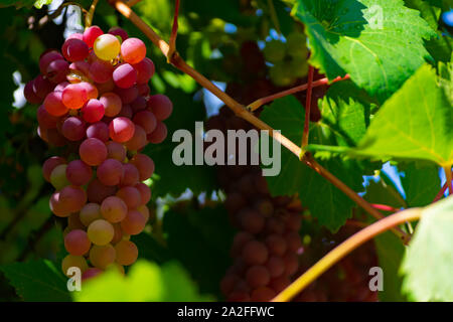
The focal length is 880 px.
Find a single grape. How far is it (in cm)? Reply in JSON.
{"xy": [93, 151], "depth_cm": 55.4}
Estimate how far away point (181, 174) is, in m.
0.843
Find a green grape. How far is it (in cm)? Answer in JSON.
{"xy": [59, 177], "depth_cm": 56.4}
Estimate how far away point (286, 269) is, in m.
0.785
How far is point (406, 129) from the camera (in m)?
0.505
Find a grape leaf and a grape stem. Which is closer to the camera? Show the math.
Grape leaf: at (320, 133), depth ≈ 70.0 cm
Grape stem: at (346, 251), depth ≈ 47.0 cm
Depths: 47.0 < 70.0
Closer to the camera: grape stem
